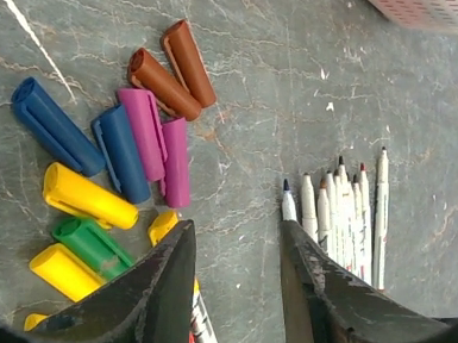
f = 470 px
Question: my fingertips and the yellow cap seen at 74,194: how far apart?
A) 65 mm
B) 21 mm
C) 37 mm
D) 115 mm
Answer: A)

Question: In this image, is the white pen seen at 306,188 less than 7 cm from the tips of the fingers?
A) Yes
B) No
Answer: B)

